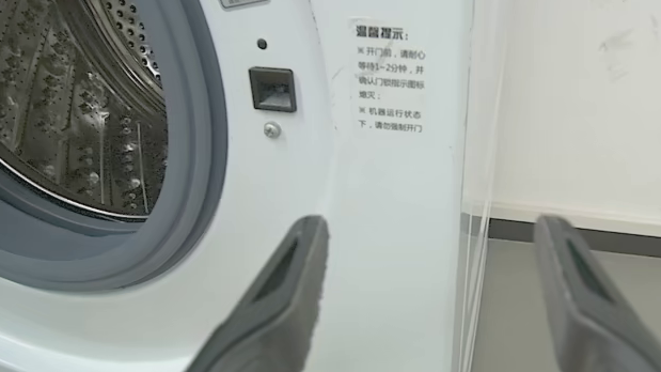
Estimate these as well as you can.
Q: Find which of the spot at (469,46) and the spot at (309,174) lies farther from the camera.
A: I'd go with the spot at (309,174).
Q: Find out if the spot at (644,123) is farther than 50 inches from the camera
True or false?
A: false
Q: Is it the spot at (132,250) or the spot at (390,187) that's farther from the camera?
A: The spot at (132,250) is the farther one.
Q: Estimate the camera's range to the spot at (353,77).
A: It's roughly 9 inches from the lens.
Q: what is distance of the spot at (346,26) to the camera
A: It's roughly 9 inches from the lens.
